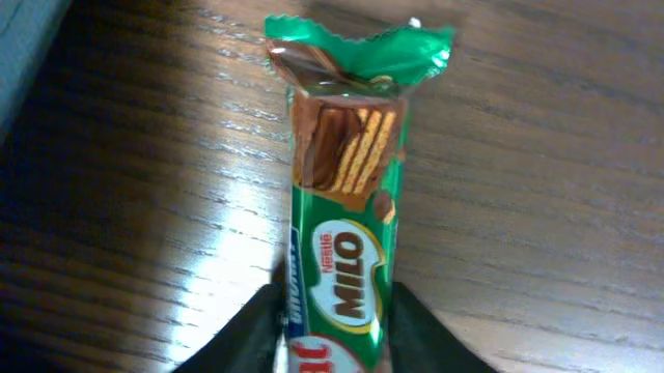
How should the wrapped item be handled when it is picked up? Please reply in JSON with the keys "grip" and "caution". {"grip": "Hold it gently by both long sides near the middle.", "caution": "Avoid squeezing hard, as the contents may break or the wrapper may tear."}
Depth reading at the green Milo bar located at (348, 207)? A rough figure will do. 0.07 m
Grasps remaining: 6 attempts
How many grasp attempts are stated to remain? There are 6 attempts remaining.
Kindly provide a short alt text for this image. A wrapped snack bar rests on a dark wood-grain surface near a dark gripper.
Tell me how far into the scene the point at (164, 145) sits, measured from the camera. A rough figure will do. 0.09 m
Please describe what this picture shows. A green and brown Nestlé Milo snack bar in a shiny wrapper lies on a dark wooden surface, with the dark tips of a gripper visible at the bottom edge.
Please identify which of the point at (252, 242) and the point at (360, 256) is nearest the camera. the point at (360, 256)
